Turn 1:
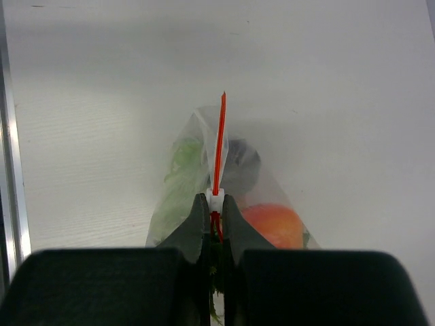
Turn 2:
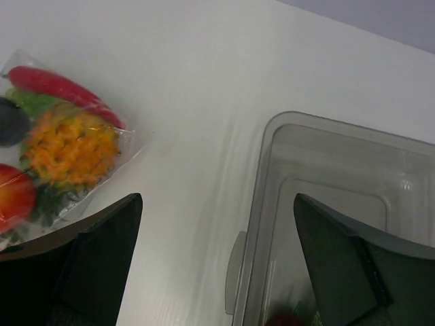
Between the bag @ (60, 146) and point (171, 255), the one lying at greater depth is point (171, 255).
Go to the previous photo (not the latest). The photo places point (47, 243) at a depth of three hundred thirty-five millimetres.
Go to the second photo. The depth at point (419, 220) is four hundred twenty-nine millimetres.
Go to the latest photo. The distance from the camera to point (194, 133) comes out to four hundred twenty-one millimetres.
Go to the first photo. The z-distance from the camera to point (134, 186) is three hundred sixty-two millimetres.
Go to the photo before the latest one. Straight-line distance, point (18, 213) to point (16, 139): ninety-five millimetres.
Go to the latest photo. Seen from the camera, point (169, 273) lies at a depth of three hundred seventy-one millimetres.
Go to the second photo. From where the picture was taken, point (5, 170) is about two hundred seventy-seven millimetres away.
